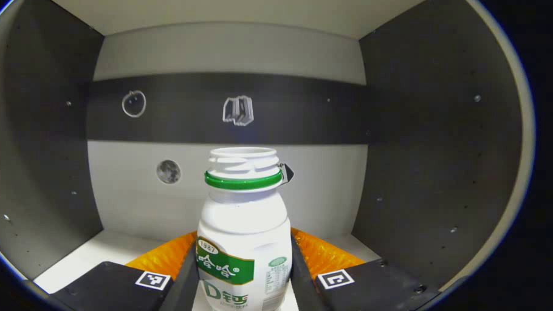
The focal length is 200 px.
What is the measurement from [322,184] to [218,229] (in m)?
0.26

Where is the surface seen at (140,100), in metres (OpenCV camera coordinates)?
(-0.208, -0.094, 0.235)

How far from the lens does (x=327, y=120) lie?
0.31 metres

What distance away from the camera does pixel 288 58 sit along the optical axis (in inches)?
11.05

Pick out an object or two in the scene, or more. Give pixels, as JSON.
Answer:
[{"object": "cabinet shelf", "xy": [98, 249]}]

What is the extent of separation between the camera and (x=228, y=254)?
8.2 cm

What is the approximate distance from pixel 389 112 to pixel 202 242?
1.030 ft

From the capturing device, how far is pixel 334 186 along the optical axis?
13.05 inches

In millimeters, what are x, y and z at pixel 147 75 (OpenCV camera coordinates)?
(-200, -143, 231)

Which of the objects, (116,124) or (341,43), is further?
(341,43)

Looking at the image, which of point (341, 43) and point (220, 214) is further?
point (341, 43)

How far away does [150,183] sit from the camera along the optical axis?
260 mm

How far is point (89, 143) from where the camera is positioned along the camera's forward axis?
22.0 centimetres

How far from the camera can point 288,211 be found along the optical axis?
12.52 inches

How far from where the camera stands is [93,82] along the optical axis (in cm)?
20.3

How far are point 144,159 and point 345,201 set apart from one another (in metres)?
0.36

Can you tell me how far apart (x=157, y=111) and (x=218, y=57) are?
0.444 ft
